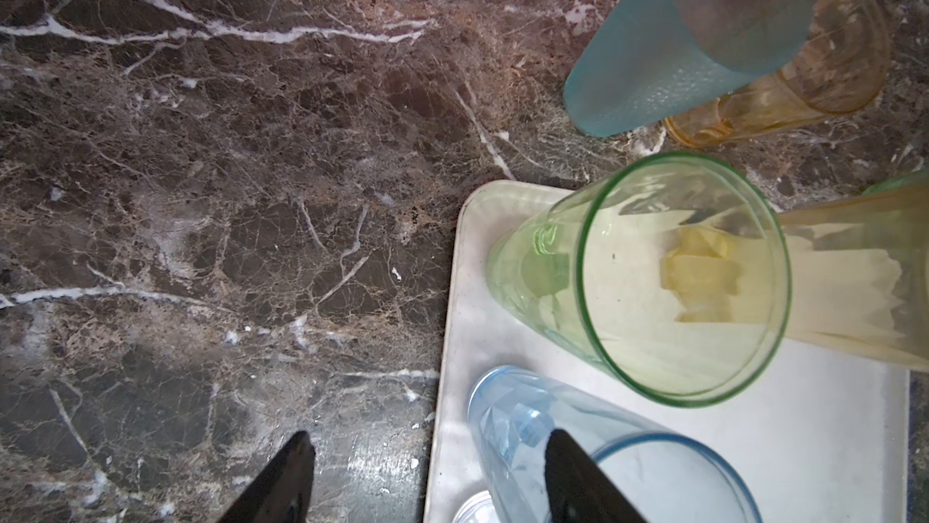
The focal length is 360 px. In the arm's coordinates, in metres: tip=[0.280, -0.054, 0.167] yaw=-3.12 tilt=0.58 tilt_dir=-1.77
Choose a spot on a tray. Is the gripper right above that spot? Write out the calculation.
Tray: pixel (809, 434)
Going straight down, the gripper lands at: (391, 346)
Error right in the image ≈ 0.333 m
Error up in the image ≈ -0.074 m
Image right, in the arm's axes = (cos(yaw), sin(yaw)) = (cos(-3.12), sin(-3.12)) = (-1.000, -0.022)
Image up, in the arm's axes = (-sin(yaw), cos(yaw)) = (0.022, -1.000)
Move = error right × image right + error up × image up = 0.333 × (-1.000, -0.022) + (-0.074) × (0.022, -1.000) = (-0.335, 0.067) m
Goal = tip + move = (0.280, -0.054) + (-0.335, 0.067) = (-0.055, 0.013) m
Distance to move = √((-0.335)² + 0.067²) = 0.342 m
Lined up (within 0.02 m)? 0.342 ≥ 0.02, so no
